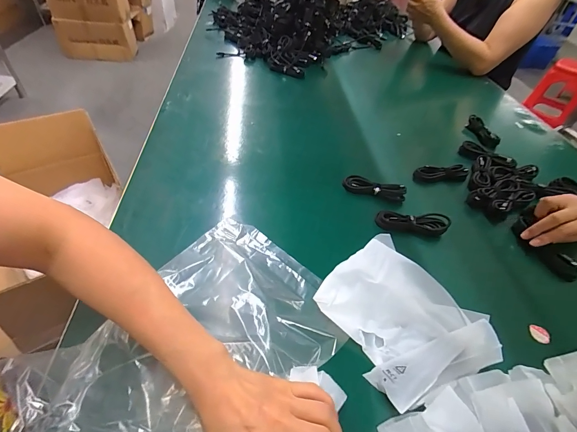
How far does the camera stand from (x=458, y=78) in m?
1.069

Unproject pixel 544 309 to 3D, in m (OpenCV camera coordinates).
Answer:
(0.390, 0.142, 0.472)

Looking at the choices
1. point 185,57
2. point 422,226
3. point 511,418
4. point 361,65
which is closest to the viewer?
point 511,418

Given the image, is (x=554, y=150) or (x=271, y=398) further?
(x=554, y=150)

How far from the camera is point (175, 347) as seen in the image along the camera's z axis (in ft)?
0.935

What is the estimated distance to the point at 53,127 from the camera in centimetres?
86.9

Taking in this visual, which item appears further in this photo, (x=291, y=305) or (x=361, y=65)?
(x=361, y=65)

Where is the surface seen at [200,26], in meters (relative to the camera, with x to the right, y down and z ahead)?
(-0.346, -0.746, 1.223)

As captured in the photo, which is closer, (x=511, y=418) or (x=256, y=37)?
(x=511, y=418)

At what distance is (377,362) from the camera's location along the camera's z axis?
35.9 centimetres

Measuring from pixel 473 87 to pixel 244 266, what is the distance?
1059 mm

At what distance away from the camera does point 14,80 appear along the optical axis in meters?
2.071

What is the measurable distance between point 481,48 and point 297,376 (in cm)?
119.0

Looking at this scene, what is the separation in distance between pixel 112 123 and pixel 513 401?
2.446m

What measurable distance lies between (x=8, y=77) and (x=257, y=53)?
6.866ft

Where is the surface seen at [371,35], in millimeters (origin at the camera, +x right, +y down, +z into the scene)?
(339, -735, 1262)

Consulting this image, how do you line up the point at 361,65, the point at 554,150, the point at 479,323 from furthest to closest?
1. the point at 361,65
2. the point at 554,150
3. the point at 479,323

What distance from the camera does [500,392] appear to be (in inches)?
12.32

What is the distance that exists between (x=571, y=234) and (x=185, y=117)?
0.768 metres

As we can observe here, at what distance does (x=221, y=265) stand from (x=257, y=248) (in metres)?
0.063

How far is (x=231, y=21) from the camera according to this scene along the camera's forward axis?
1237 millimetres

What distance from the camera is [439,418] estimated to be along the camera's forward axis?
0.283 m

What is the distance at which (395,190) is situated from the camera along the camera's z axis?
566mm
